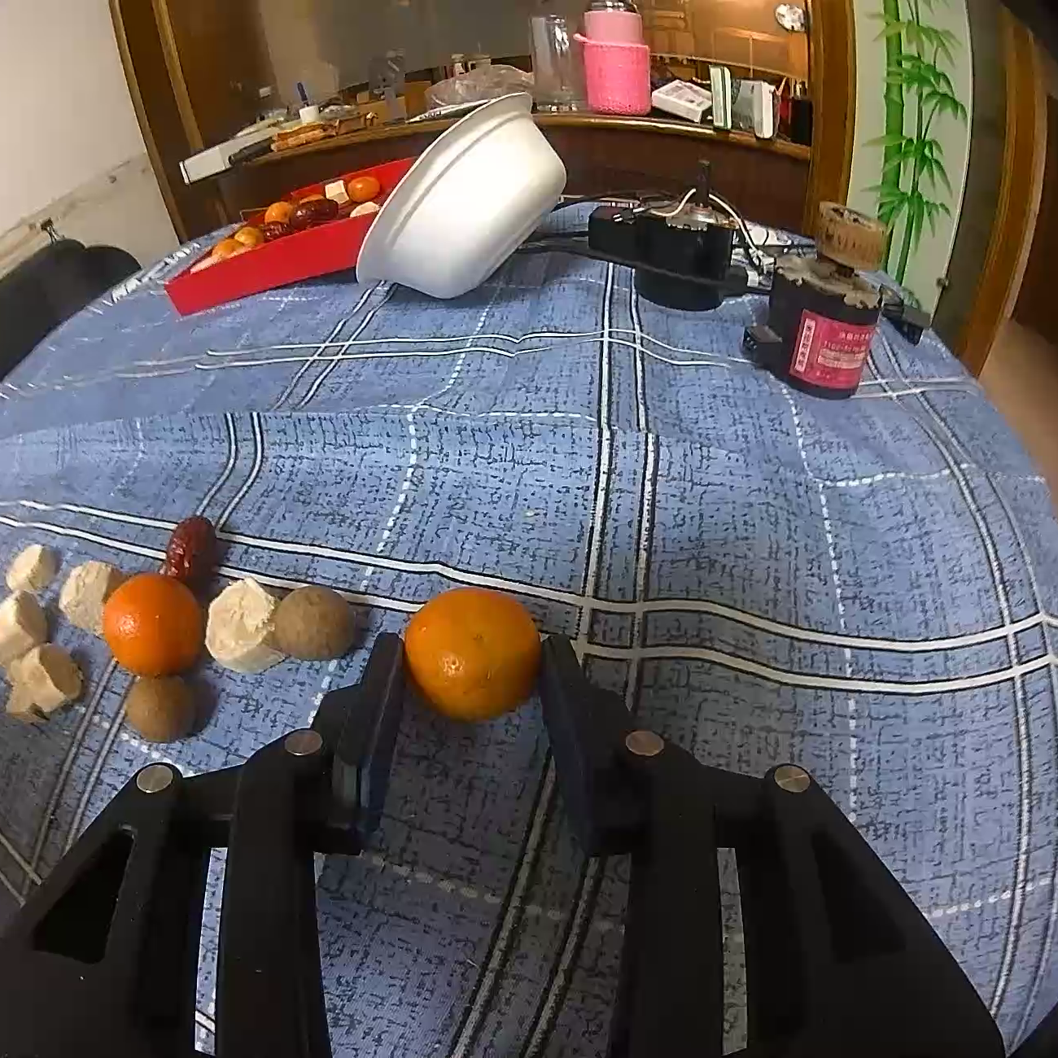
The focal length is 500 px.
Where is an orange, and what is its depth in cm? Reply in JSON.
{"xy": [472, 653], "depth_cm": 10.7}
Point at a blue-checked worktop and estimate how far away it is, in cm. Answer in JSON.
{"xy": [761, 506], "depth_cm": 14.9}
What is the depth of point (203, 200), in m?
1.028
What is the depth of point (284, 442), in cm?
19.6
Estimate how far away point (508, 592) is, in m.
0.146
